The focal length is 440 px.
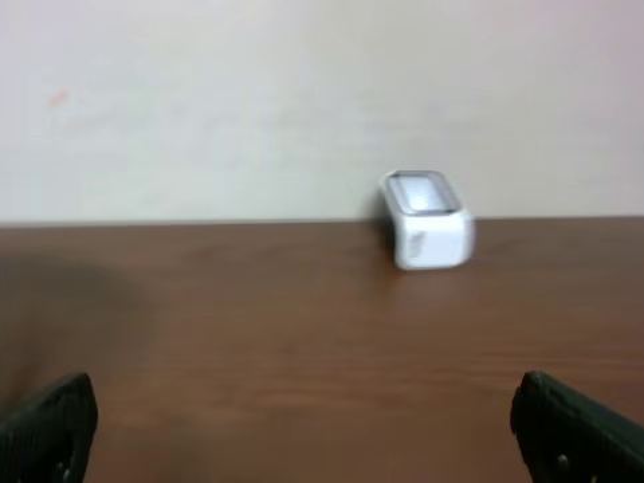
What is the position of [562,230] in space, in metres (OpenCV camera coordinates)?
(0.371, -0.018, 0.685)

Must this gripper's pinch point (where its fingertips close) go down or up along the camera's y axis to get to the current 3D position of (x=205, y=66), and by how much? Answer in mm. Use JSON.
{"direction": "up", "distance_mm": 252}

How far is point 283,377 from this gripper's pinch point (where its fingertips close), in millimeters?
275

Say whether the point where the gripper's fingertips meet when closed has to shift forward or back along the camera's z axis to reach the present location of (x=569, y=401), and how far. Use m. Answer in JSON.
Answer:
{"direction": "back", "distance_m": 0.017}

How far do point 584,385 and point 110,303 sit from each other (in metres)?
0.442

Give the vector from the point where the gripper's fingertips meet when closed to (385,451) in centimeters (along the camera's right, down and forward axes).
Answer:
(4.9, 11.2, 20.8)

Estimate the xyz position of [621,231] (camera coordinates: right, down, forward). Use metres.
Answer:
(0.469, -0.016, 0.698)

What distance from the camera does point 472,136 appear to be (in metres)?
0.640

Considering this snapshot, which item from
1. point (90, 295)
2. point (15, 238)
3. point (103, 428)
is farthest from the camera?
point (15, 238)

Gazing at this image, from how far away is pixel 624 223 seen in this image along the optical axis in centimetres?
73.5

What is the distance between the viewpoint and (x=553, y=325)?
1.494ft

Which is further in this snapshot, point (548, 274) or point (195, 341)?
point (548, 274)

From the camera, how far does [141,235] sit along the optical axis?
566 millimetres

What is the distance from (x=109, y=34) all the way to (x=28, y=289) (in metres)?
0.307

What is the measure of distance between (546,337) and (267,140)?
405 millimetres

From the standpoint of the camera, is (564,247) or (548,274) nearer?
(548,274)

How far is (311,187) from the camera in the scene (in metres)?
0.629

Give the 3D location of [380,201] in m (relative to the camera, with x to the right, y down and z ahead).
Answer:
(0.087, -0.059, 0.659)

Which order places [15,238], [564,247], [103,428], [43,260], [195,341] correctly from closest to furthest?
[103,428], [195,341], [43,260], [15,238], [564,247]

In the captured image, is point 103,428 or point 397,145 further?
point 397,145

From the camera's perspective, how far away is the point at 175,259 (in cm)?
51.5

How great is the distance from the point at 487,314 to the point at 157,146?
451mm

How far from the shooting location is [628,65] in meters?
0.638

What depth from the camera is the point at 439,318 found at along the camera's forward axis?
0.449 m

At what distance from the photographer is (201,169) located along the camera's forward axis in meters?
0.590

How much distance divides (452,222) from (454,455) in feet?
0.943

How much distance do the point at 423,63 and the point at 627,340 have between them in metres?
0.400
